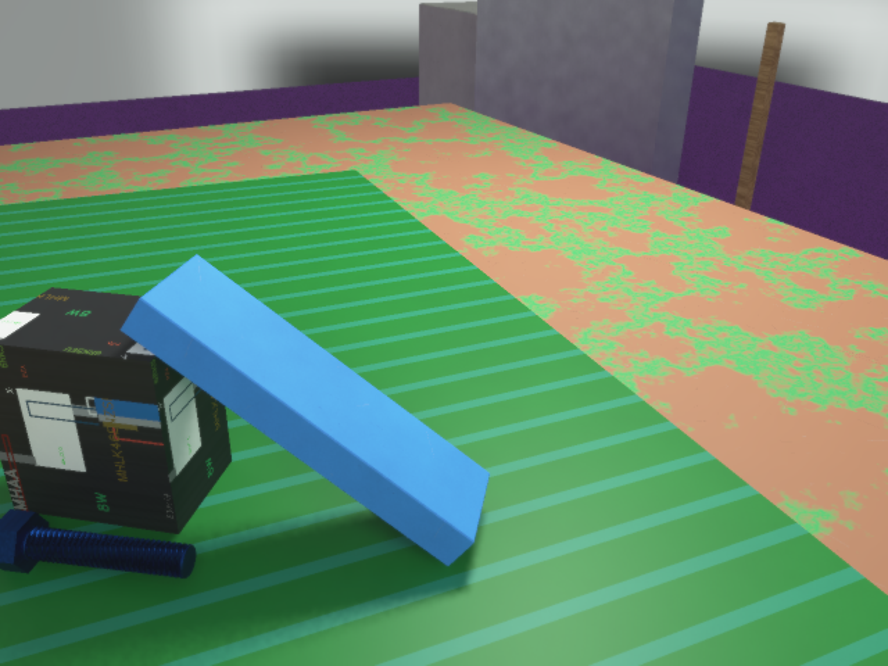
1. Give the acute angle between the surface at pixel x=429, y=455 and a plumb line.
54°
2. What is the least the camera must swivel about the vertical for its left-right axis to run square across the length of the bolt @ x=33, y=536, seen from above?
82°
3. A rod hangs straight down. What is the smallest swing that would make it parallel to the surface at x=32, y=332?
90°
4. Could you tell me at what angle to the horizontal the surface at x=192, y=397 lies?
90°
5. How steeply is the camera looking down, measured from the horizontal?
27°
